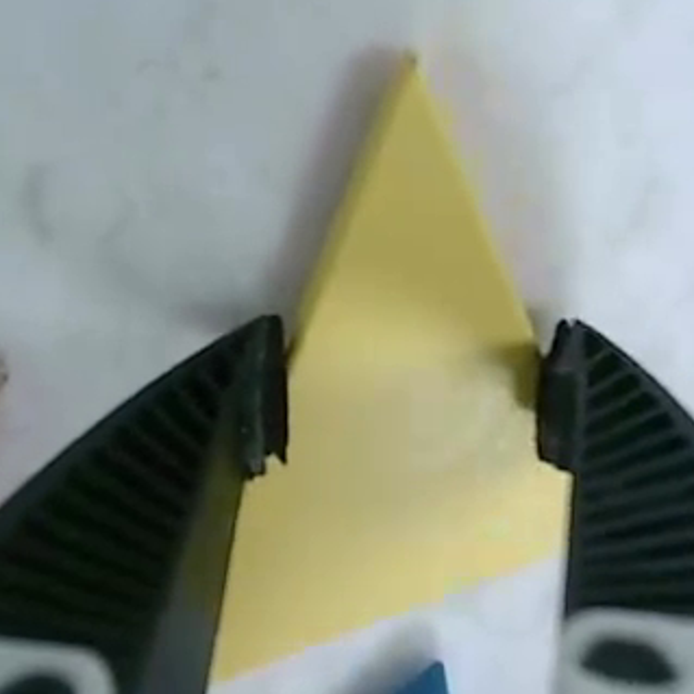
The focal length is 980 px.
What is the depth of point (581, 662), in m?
0.074
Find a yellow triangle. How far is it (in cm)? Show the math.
Location: (407, 251)
Opposite edges: (290, 366), (534, 437)
Size in pixels = √((534 - 290)² + (437 - 366)²) = 254 px
Real size ≈ 3.3 cm
Distance from the camera = focal length · real size / size in pixels = 980 · 3.3 / 254 = 12.7 cm
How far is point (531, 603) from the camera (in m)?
0.136
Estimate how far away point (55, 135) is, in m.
0.116
